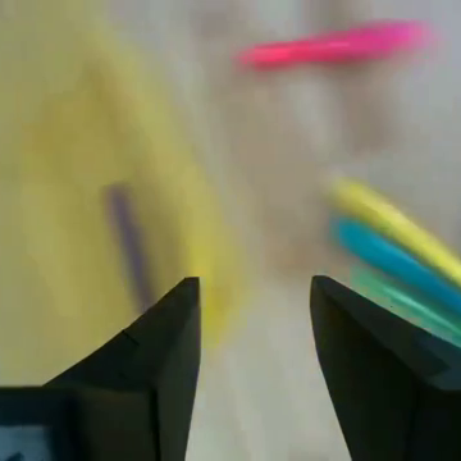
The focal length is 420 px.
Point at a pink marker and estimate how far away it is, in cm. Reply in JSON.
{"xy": [382, 39], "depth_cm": 19.8}
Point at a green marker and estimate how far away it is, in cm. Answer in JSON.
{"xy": [375, 288], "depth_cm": 20.3}
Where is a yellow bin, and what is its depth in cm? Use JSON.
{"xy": [35, 126], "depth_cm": 26.6}
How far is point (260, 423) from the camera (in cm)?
22.5
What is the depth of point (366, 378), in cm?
7.6
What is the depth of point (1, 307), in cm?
27.9
